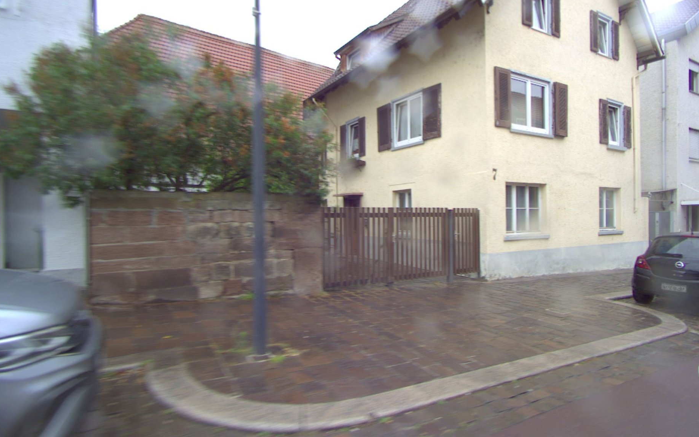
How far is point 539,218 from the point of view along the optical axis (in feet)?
35.7

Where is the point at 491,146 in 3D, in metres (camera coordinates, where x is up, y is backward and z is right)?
(1.81, -9.69, 3.72)

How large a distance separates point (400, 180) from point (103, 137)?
27.6 feet

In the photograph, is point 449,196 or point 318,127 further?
point 449,196

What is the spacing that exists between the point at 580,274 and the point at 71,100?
13028 mm

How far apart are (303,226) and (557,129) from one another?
8.39 m

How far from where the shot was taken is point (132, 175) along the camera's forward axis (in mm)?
5742

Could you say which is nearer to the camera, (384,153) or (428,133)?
(428,133)

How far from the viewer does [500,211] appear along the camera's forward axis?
9.83m

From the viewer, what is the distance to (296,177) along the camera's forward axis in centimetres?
708

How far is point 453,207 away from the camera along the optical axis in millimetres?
10354

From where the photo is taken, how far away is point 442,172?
1070 centimetres

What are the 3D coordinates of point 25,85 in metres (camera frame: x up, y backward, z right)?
(1.68, -4.96, -4.24)

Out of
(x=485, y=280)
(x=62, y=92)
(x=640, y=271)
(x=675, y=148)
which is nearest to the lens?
(x=62, y=92)

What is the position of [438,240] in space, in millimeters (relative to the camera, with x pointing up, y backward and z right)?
(-632, -10908, 2599)

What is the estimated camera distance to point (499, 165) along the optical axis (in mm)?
9798

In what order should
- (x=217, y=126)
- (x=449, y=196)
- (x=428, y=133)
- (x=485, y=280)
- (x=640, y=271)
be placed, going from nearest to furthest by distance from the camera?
(x=217, y=126) → (x=640, y=271) → (x=485, y=280) → (x=449, y=196) → (x=428, y=133)

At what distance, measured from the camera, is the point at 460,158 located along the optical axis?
10.2 meters

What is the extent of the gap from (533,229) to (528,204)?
0.85m

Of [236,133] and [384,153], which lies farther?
[384,153]

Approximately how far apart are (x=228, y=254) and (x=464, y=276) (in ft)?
20.5

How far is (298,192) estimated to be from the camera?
22.5ft

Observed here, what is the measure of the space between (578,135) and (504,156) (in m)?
3.64
